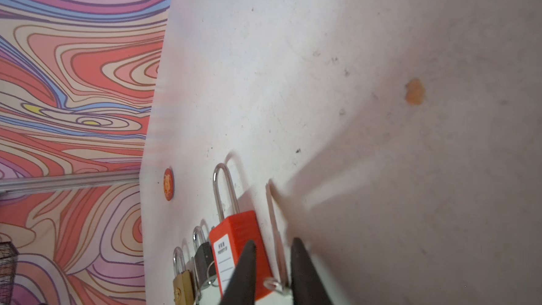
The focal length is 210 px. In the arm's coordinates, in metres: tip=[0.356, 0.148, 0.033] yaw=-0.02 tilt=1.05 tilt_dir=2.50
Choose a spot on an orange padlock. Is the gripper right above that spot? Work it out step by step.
Orange padlock: pixel (237, 229)
Spot straight below the gripper: (300, 237)
Gap right in the picture ≈ -0.039 m
Gap up in the picture ≈ -0.004 m
Picture right, in the arm's axes = (cos(yaw), sin(yaw)) = (cos(-0.02), sin(-0.02)) = (1.000, -0.020)
Picture up, in the arm's axes = (-sin(yaw), cos(yaw)) = (0.020, 1.000)
Move = gap right · picture right + gap up · picture up = -0.039 · (1.000, -0.020) + (-0.004) · (0.020, 1.000) = (-0.039, -0.003) m
Goal = tip + move = (0.356, 0.148) + (-0.039, -0.003) = (0.317, 0.145) m
Length of the move = √((-0.039)² + (-0.003)²) = 0.039 m
Lined up (within 0.02 m)? 0.039 ≥ 0.02, so no
